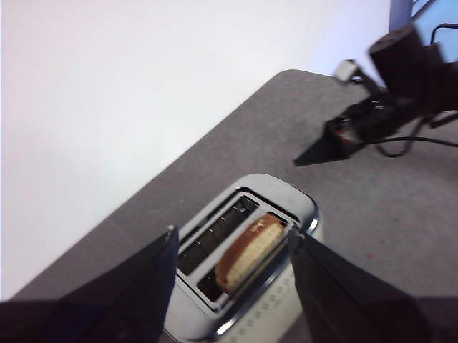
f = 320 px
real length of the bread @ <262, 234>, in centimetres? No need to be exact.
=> 12 cm.
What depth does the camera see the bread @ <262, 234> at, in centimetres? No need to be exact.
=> 41 cm.
